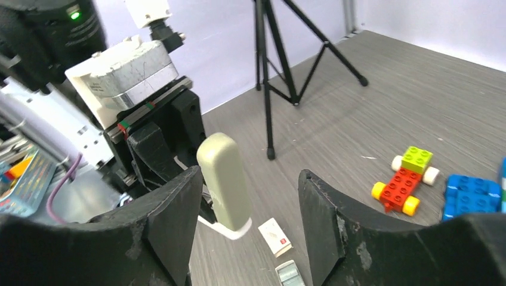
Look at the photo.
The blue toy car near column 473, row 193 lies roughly 349 millimeters from the fingertips.
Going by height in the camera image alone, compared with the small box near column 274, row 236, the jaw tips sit higher.
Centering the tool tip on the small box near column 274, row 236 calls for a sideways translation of 35 millimeters right.
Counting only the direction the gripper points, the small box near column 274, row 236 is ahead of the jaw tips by 64 millimeters.
